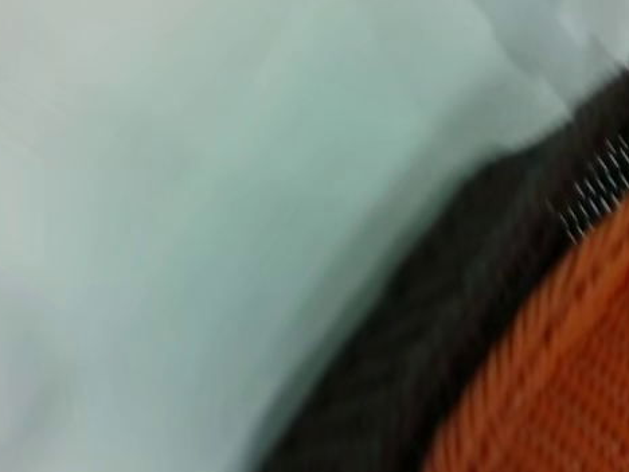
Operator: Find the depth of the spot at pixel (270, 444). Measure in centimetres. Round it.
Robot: 30 centimetres
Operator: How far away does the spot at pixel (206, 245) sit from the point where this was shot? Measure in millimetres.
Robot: 290 millimetres
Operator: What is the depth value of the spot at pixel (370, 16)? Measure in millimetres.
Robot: 360 millimetres
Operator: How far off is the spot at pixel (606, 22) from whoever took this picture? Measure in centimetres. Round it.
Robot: 51 centimetres
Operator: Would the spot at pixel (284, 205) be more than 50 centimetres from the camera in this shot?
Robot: no
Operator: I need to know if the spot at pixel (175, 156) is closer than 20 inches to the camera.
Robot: yes
